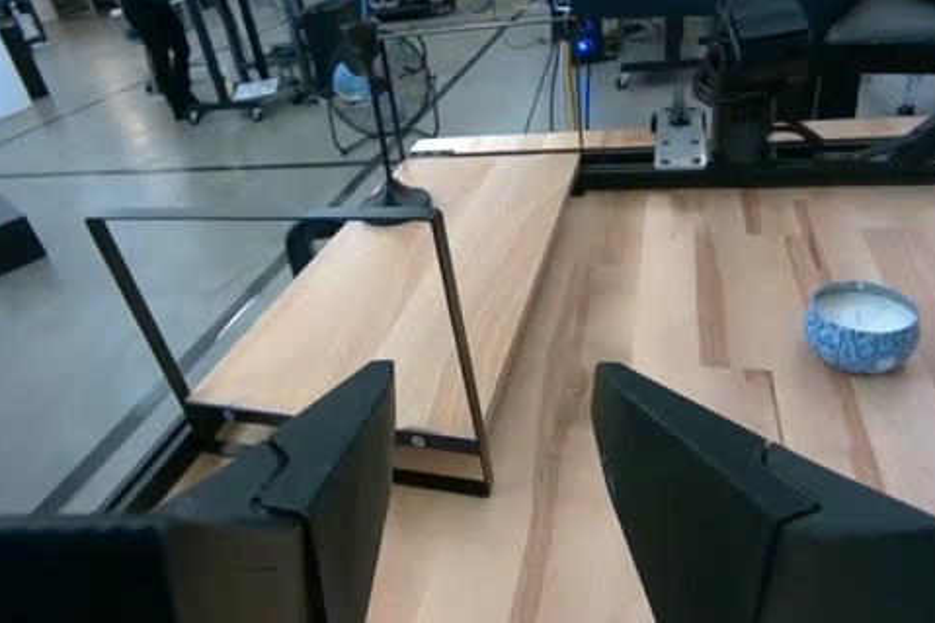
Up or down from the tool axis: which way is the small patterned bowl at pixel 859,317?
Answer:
It's down in the gripper's frame.
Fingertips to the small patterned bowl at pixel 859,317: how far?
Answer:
My estimate: 384 mm.
